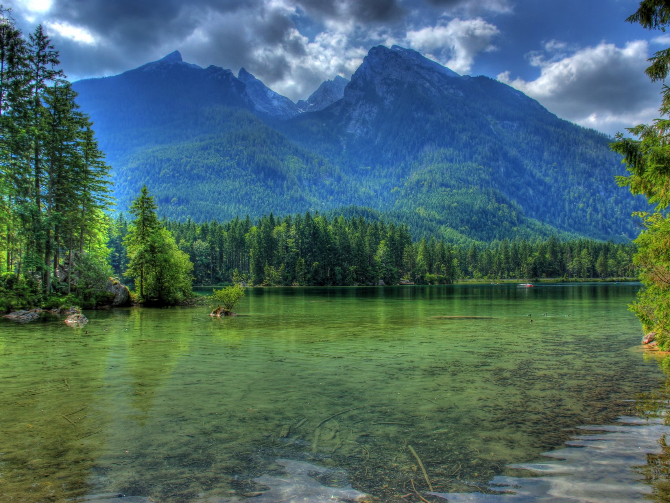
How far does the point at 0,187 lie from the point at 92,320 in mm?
14896

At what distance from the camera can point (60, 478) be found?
665 cm

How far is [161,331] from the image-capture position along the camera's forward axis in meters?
26.6

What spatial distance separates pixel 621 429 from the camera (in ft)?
28.4

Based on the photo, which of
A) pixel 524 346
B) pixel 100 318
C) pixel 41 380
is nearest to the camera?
pixel 41 380

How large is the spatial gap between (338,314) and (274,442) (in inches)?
1252

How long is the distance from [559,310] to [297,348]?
35.8 metres

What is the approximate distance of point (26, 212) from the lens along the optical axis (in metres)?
37.0

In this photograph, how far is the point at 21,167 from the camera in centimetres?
3758

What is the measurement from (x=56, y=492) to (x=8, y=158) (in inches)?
1599

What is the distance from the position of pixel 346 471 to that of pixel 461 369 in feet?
31.3

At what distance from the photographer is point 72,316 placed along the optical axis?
1200 inches

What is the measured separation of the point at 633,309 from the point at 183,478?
1690 centimetres

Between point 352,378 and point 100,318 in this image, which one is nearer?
point 352,378

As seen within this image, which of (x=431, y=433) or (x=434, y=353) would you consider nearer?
(x=431, y=433)

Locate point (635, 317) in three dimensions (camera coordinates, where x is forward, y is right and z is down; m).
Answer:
(35.39, 27.83, 6.07)

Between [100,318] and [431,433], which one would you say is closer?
[431,433]

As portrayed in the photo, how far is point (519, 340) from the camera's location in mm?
22798

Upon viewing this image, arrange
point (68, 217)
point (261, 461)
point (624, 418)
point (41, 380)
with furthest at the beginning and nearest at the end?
point (68, 217)
point (41, 380)
point (624, 418)
point (261, 461)

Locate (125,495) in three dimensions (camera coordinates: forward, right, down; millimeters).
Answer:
(6075, -3138, 3664)

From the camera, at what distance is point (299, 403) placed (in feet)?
35.5

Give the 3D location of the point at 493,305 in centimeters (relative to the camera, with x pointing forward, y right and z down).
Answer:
(5101, 2087, 711)

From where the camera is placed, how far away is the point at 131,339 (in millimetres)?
22942
